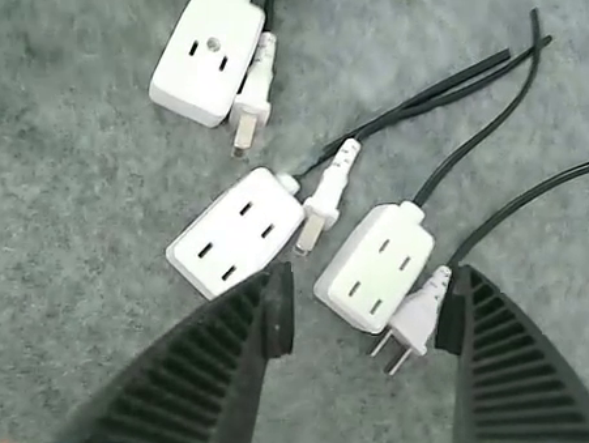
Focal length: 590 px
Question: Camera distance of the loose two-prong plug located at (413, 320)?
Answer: 245 millimetres.

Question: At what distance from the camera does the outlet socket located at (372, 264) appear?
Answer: 234 millimetres.

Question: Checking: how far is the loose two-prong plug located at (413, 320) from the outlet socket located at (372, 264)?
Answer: 33 millimetres.

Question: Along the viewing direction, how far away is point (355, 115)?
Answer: 255 millimetres.

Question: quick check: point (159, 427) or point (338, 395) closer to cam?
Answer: Point (159, 427).

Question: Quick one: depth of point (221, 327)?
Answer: 110 millimetres.

